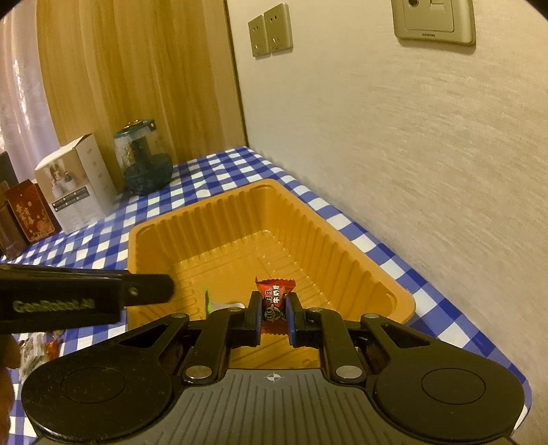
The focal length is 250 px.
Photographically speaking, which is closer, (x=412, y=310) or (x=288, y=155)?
(x=412, y=310)

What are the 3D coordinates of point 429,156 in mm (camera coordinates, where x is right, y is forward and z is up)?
(153, 206, 77)

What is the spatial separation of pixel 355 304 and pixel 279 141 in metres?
0.399

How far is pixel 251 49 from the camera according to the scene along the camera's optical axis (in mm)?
460

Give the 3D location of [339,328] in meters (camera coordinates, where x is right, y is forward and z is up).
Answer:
(0.023, 0.080, -0.031)

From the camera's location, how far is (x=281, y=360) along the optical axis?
0.702 feet

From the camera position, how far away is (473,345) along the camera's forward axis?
0.178 m

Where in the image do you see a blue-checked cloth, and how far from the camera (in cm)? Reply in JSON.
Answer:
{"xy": [236, 167], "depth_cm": 58.7}

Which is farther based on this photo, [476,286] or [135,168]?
[135,168]

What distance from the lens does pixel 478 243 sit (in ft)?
0.588

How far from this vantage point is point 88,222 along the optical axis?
19.09 inches

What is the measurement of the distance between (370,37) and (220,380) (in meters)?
0.309

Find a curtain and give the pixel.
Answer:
(16, 103)

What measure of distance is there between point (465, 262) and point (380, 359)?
0.685 ft

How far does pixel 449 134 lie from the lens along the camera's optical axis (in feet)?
0.570

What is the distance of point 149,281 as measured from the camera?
0.411 ft

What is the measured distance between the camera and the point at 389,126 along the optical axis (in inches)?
9.45

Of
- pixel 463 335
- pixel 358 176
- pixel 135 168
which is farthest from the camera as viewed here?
pixel 135 168

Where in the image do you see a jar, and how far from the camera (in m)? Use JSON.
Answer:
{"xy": [144, 157], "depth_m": 0.496}

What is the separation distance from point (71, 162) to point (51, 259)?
21.4 centimetres
